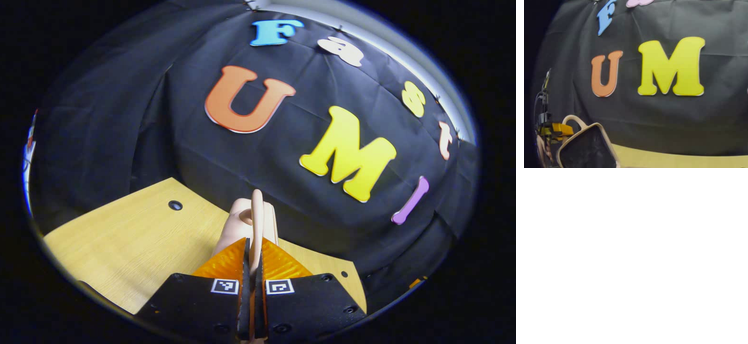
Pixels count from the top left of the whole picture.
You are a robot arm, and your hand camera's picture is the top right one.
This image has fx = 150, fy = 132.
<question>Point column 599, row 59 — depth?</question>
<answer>104.2 centimetres.</answer>
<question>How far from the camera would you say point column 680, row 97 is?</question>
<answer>75.1 centimetres.</answer>
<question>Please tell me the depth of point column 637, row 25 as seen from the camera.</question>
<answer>88.7 centimetres.</answer>
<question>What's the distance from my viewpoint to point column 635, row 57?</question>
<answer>88.7 centimetres.</answer>
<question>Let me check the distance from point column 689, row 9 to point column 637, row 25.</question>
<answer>31.7 centimetres.</answer>
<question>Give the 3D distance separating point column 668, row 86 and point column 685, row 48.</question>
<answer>24.0 centimetres.</answer>
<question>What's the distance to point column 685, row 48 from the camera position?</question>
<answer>73.5 centimetres.</answer>
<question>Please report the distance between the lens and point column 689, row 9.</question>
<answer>73.2 centimetres.</answer>
